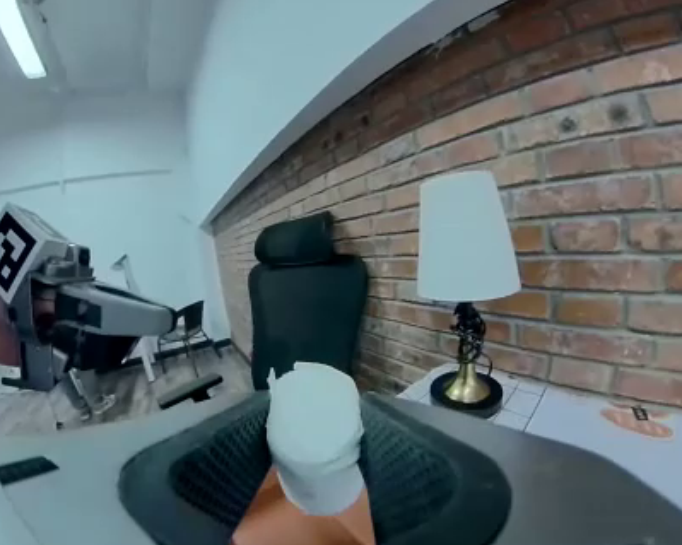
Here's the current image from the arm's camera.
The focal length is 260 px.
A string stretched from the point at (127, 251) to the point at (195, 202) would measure 37 inches.
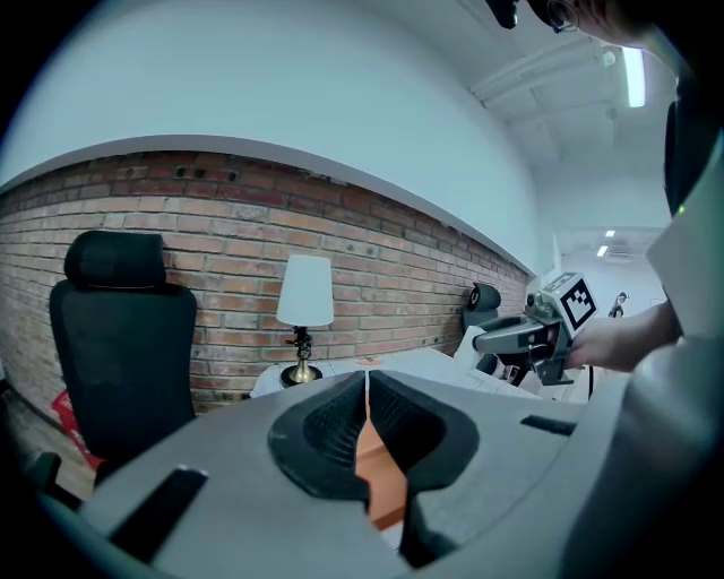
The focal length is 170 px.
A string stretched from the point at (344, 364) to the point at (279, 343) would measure 10 inches.
